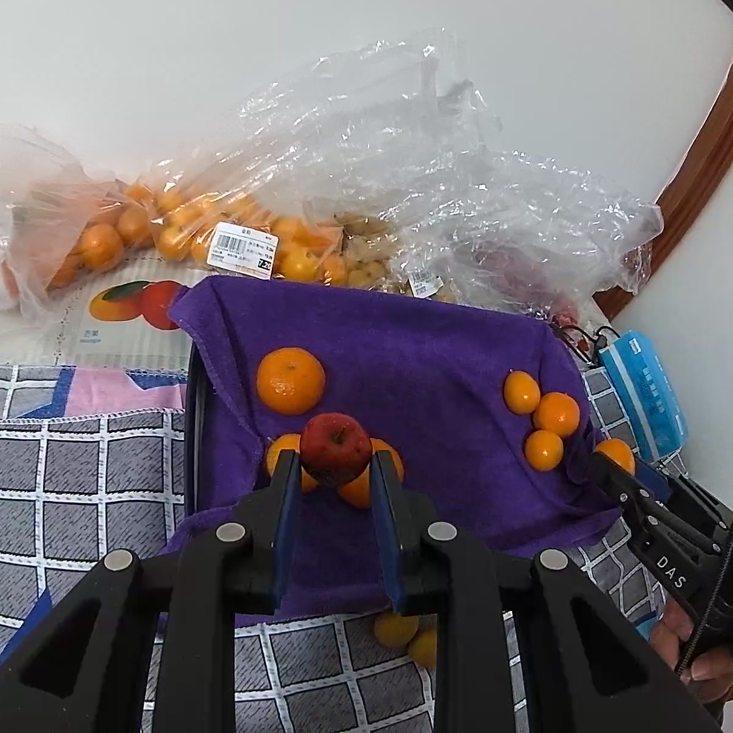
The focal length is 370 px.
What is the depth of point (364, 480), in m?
0.19
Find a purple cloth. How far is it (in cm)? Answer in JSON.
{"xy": [416, 368], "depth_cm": 28.7}
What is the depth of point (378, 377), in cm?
27.1
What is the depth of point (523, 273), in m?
0.30
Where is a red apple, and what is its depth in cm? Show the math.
Position in the image: (335, 445)
Edges: (307, 422), (359, 474)
Span in the image = √((359 − 307)² + (474 − 422)²) = 74 px
Physical span ≈ 2.4 cm
Distance from the camera = focal length × physical span / span in the image = 370 × 2.4 / 74 = 12.0 cm
